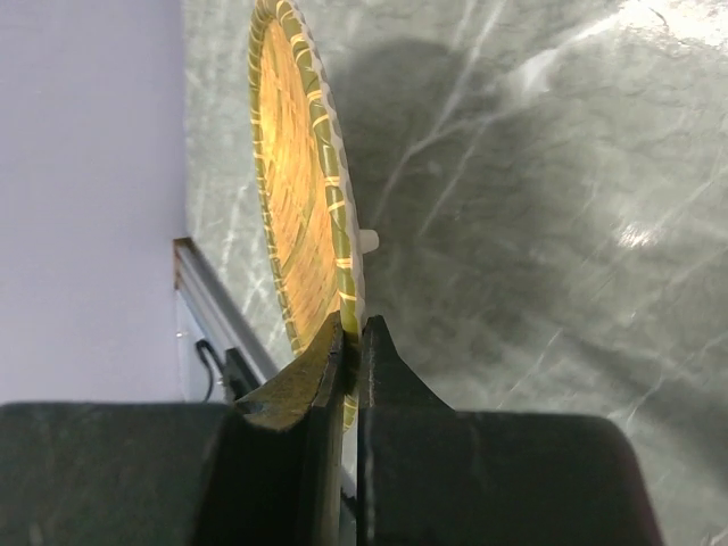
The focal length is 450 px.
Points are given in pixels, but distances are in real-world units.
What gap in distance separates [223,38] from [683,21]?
1.077 feet

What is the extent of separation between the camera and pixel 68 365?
1.850ft

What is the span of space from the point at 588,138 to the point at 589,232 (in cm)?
2.9

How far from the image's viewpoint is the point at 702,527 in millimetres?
130

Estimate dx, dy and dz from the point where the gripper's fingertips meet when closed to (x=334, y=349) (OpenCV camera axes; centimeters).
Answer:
(-0.4, 0.1, -4.0)

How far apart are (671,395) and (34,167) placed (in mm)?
536

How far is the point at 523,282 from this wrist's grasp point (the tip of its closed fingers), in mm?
65

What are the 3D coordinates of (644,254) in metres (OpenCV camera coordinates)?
(0.080, -0.005, 0.130)

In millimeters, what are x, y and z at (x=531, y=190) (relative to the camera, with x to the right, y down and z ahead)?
(56, -28, 156)

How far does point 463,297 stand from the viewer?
0.191 m

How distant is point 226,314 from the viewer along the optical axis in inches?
18.07

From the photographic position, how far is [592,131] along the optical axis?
5.35 inches

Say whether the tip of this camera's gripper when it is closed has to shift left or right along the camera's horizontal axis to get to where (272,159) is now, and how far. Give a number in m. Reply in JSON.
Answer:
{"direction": "left", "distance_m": 0.049}

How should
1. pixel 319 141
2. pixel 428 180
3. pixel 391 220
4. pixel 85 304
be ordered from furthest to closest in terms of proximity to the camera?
1. pixel 85 304
2. pixel 391 220
3. pixel 428 180
4. pixel 319 141

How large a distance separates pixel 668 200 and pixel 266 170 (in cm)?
19.8

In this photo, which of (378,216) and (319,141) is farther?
(378,216)

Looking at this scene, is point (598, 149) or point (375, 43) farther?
point (375, 43)

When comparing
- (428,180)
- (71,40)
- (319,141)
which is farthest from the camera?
(71,40)

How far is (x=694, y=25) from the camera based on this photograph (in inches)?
4.39

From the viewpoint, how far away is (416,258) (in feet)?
0.691

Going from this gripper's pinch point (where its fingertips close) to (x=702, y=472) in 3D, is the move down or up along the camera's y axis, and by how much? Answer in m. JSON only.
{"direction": "down", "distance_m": 0.040}

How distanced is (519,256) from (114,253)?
1.663ft

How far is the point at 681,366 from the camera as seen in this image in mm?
127

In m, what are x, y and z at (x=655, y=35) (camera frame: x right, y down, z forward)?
(0.076, -0.063, 0.118)

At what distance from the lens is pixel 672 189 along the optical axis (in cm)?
12.1

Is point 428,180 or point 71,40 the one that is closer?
point 428,180

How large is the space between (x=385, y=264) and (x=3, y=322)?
1.624 ft
